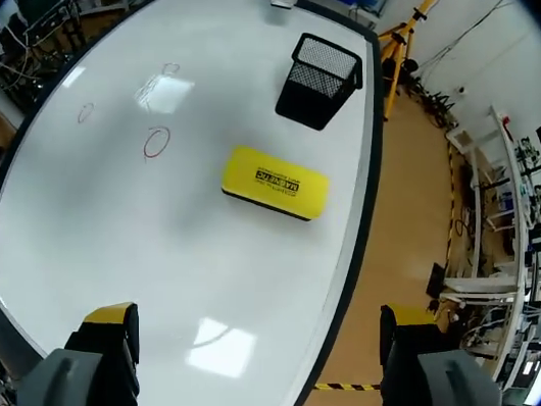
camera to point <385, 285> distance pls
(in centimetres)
It's about 110.2 centimetres away.
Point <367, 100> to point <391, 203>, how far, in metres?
Estimated: 1.123 metres.
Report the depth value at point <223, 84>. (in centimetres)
Approximately 27.0 centimetres.
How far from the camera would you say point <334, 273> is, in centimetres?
23.5 centimetres.
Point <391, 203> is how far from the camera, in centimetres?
It's roughly 124.9 centimetres from the lens.
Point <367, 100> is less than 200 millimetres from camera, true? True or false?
False
